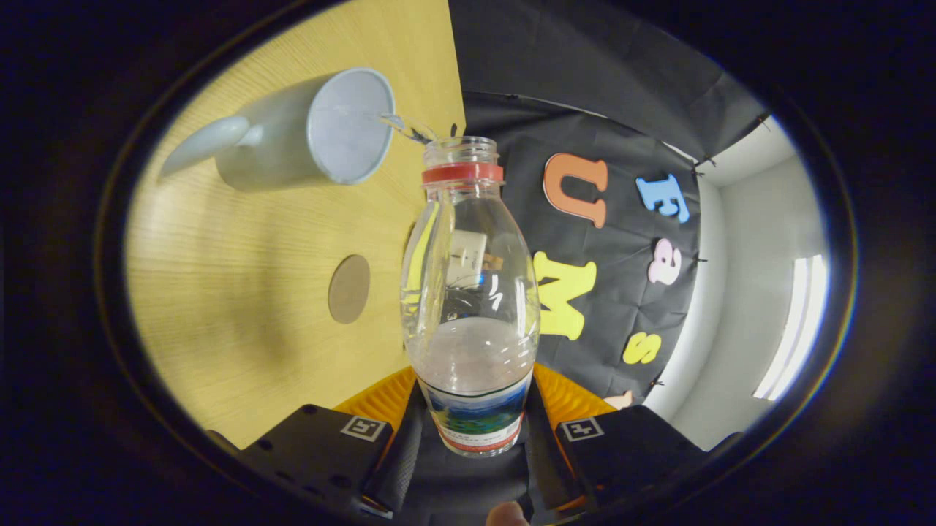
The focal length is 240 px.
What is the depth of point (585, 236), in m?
0.877
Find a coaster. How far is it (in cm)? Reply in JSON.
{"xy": [349, 288], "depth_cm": 34.4}
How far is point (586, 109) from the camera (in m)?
0.766
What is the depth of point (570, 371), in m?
0.907
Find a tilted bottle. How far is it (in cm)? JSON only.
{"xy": [469, 292], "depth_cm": 8.5}
